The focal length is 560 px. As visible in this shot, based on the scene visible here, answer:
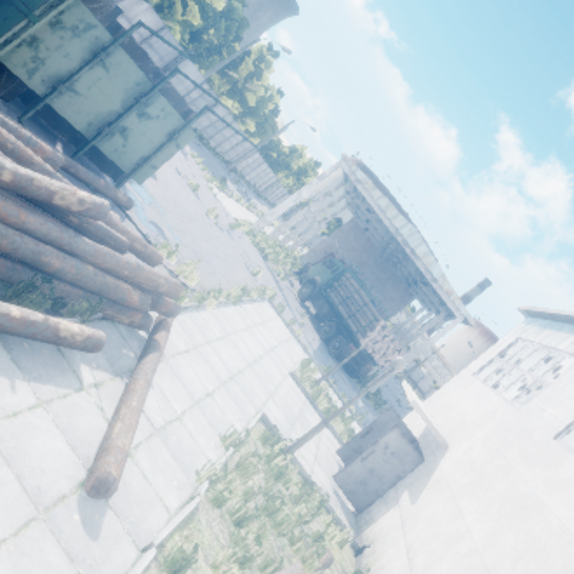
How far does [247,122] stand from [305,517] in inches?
2232

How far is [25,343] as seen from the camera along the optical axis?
7.55 meters

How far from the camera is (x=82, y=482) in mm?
6832

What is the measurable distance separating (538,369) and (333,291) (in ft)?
56.9

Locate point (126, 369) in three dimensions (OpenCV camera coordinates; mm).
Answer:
(-2388, 1181, 9441)

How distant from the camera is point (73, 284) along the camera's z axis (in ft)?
28.6

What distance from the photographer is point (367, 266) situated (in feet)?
188

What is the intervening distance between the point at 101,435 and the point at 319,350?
2289cm

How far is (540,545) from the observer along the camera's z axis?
8461 mm

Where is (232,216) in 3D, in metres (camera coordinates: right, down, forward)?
(-3.18, -4.62, 35.45)

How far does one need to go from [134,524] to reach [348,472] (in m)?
9.19

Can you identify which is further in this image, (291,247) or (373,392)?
(291,247)

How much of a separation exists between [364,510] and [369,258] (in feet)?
140

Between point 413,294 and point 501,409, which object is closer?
point 501,409

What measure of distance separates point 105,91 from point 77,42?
1.27m

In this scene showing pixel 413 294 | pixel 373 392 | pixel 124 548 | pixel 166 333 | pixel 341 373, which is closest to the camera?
pixel 124 548

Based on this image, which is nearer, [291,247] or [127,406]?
[127,406]

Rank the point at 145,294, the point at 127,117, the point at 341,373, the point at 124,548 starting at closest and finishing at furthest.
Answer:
1. the point at 124,548
2. the point at 145,294
3. the point at 127,117
4. the point at 341,373

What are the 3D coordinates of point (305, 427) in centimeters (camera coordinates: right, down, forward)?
(69, 390, 1697)

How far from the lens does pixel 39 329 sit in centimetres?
728

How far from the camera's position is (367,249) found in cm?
5719

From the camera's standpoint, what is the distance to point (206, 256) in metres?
20.4

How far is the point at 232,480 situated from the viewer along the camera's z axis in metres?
9.84
